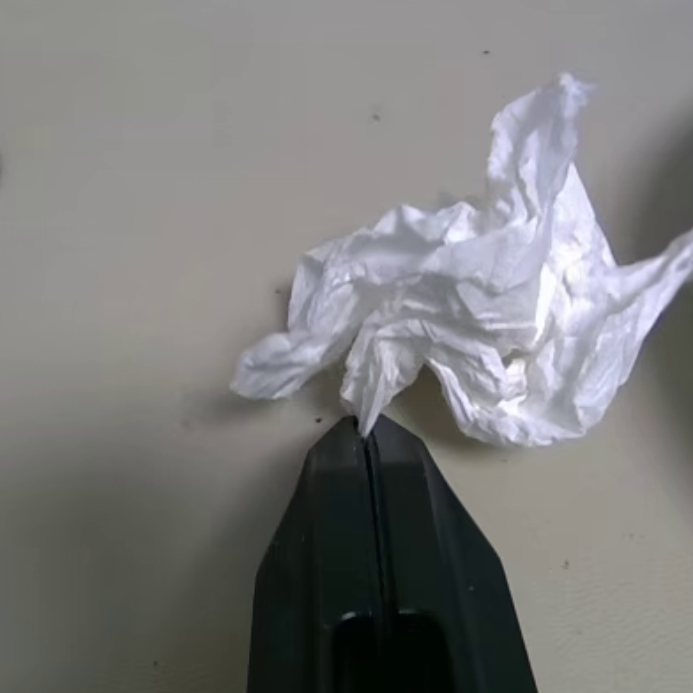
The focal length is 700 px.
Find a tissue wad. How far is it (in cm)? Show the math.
Location: (494, 327)
Edges: (388, 210), (570, 439)
Span in the image = √((570 - 388)² + (439 - 210)²) = 293 px
Physical span ≈ 4.9 cm
Distance from the camera = focal length × physical span / span in the image = 700 × 4.9 / 293 = 11.7 cm
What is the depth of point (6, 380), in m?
0.141
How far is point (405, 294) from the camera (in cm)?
11.7
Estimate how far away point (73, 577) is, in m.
0.117
